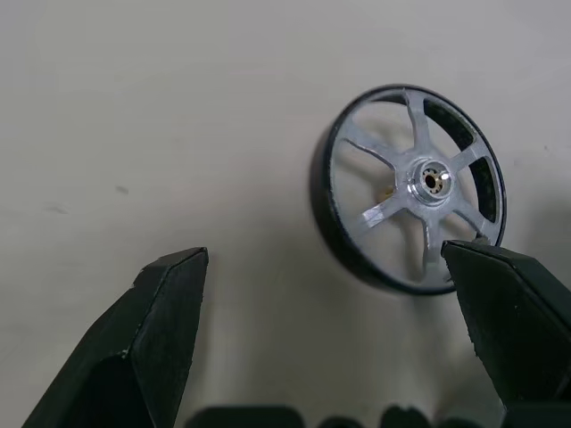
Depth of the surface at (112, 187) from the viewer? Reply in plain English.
Along the camera's viewing axis, the surface at (112, 187) is 11.5 centimetres out.
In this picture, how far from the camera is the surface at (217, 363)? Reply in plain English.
The surface at (217, 363) sits 10.2 centimetres from the camera.
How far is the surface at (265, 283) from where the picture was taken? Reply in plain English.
From the lens, the surface at (265, 283) is about 11.6 centimetres away.
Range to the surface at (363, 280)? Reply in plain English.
The camera is separated from the surface at (363, 280) by 12.7 centimetres.
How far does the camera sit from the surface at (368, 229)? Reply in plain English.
The z-distance from the camera to the surface at (368, 229) is 12.3 centimetres.
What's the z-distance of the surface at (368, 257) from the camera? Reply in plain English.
The picture puts the surface at (368, 257) at a depth of 12.2 centimetres.
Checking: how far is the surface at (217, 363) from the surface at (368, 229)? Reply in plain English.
The segment joining the surface at (217, 363) and the surface at (368, 229) has a length of 6.6 centimetres.
